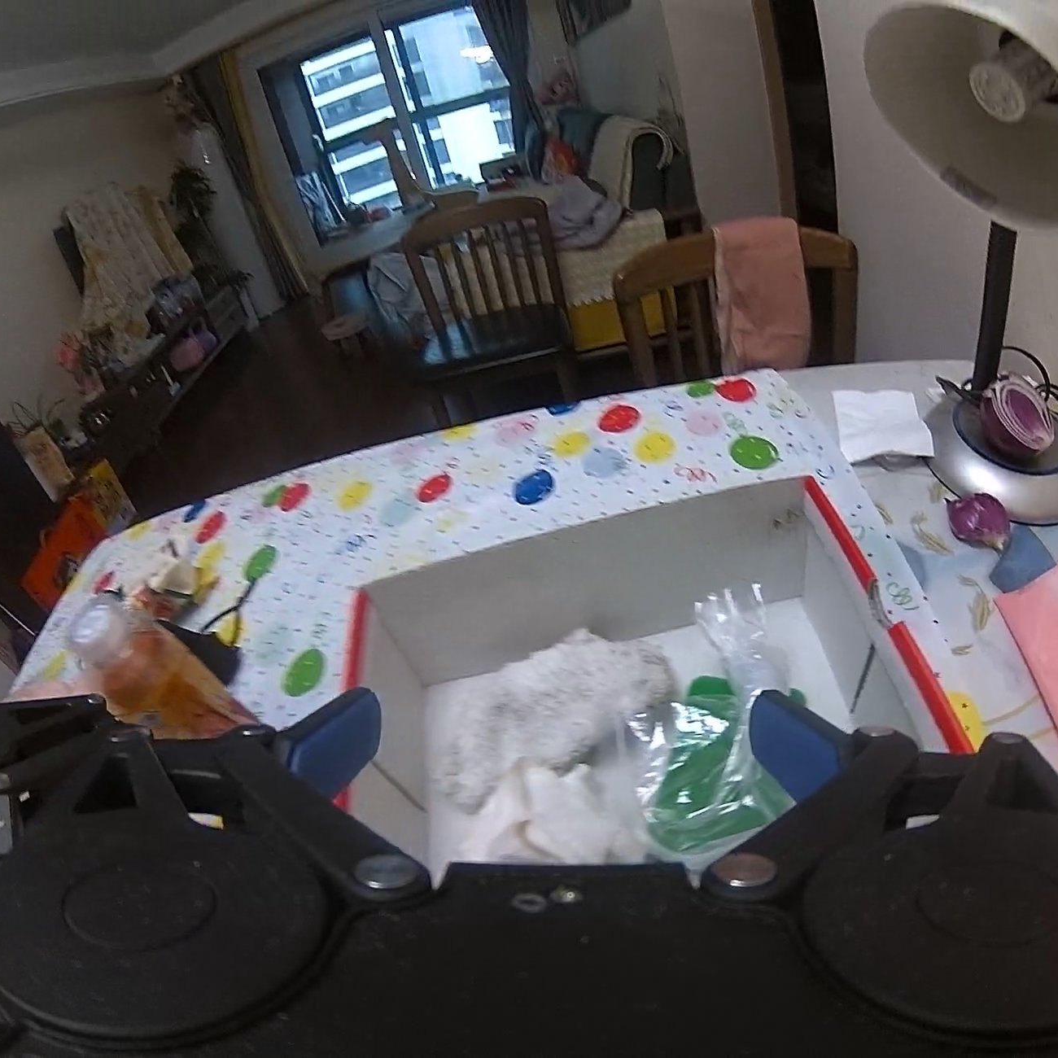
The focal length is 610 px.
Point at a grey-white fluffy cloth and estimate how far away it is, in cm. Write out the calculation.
Position in the image: (551, 706)
Edges: (438, 783), (647, 643)
Size in pixels = √((647 - 438)² + (783 - 643)²) = 252 px
True size ≈ 15.5 cm
Distance from the camera = focal length × true size / size in pixels = 610 × 15.5 / 252 = 37.5 cm
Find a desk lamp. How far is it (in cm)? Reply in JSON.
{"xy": [977, 126], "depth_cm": 20.7}
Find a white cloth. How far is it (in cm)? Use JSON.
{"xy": [876, 424], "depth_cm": 51.6}
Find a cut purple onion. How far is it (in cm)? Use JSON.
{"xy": [1017, 420], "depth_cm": 38.2}
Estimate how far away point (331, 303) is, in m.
3.092
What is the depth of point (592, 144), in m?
2.351
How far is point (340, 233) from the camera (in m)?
3.557
